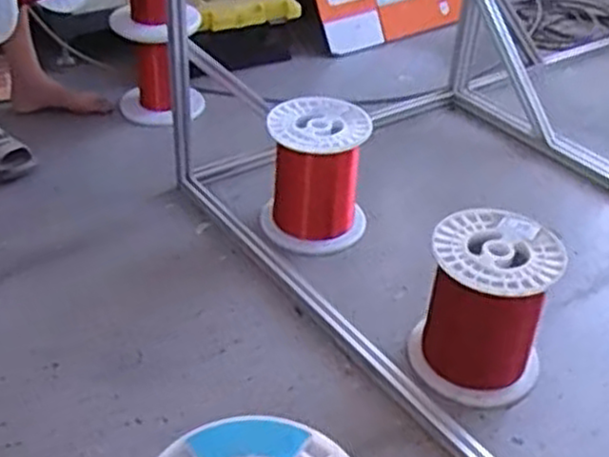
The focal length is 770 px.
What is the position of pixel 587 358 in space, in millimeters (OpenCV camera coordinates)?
(473, 217, 1291)

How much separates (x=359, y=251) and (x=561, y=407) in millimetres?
477

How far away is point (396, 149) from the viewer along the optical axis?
1865mm

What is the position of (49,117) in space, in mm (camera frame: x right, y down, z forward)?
(-623, -270, 1854)

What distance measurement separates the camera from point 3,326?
1.283m

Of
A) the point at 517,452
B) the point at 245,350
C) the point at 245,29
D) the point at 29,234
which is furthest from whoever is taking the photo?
the point at 245,29

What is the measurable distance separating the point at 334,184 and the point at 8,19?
637 mm

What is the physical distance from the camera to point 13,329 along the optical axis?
1274 millimetres

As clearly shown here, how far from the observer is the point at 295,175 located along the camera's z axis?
4.650 ft

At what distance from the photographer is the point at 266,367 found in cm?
123.5

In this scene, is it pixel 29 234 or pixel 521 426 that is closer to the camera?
pixel 521 426

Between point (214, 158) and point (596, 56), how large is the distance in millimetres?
1216

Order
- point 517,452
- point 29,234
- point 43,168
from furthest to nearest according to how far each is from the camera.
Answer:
point 43,168 > point 29,234 > point 517,452

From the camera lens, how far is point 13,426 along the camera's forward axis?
1124mm

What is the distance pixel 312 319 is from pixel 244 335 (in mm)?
131

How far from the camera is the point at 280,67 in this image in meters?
2.119

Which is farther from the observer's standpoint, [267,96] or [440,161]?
[267,96]

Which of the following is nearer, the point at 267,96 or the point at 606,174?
the point at 606,174

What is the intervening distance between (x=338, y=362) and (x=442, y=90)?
942mm

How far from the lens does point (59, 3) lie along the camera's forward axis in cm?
151.6

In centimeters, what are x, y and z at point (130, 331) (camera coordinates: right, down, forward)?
(-29.2, 17.3, 127.9)

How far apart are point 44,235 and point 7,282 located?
130mm

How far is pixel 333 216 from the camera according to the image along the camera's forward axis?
147.2 centimetres
